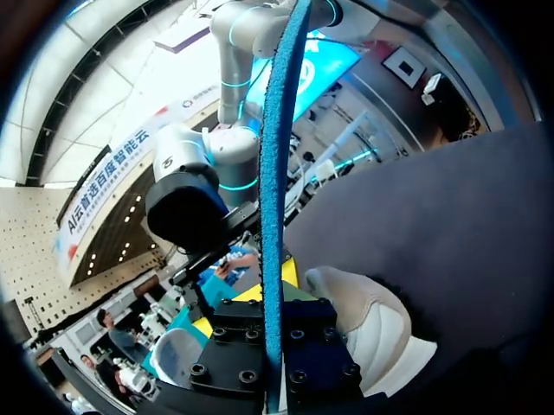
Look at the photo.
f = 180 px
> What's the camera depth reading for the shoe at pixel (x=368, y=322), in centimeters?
7.3 cm
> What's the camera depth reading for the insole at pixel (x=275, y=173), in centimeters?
5.0 cm
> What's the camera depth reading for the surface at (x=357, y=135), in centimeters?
270.3 cm
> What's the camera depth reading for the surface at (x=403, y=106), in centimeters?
114.4 cm
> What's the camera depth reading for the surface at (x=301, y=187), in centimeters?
216.4 cm
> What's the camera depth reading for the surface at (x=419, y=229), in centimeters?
18.7 cm
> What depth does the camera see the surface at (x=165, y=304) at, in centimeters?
442.7 cm
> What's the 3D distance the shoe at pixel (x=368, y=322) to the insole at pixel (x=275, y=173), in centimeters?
8.6 cm
